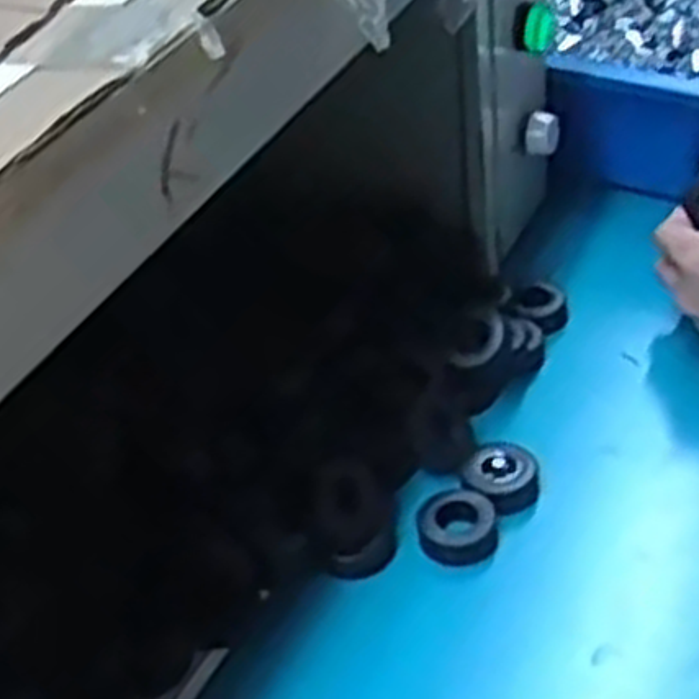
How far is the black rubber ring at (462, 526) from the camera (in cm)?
60.8
